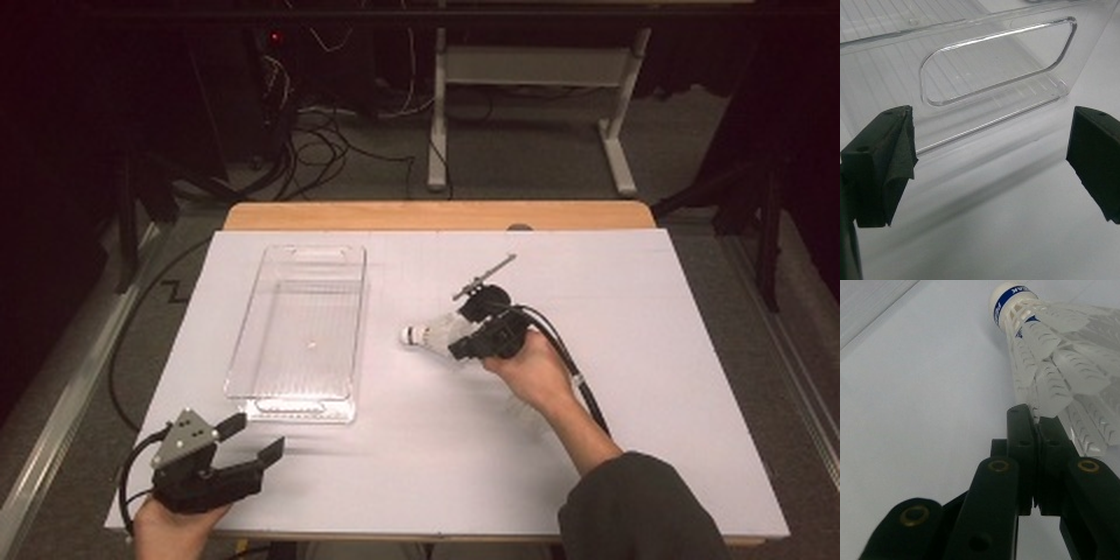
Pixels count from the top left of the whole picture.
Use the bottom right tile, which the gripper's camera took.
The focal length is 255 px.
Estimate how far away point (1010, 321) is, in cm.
12.3
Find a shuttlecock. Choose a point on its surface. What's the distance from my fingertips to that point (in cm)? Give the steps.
Where the fingertips would meet: at (1029, 434), depth ~ 11.2 cm
Shuttlecock: at (1071, 362), depth ~ 9.9 cm
Ahead = object depth - fingertip depth = 9.9 - 11.2 = -1.3 cm
Right of the fingertips ~ 1.6 cm
Down from the fingertips ~ -2.9 cm
Straight-line distance = sqrt(ahead**2 + right**2 + down**2) = sqrt((-1.3)**2 + 1.6**2 + (-2.9)**2) = 3.6 cm
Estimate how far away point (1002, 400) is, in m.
0.147
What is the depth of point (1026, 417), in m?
0.100
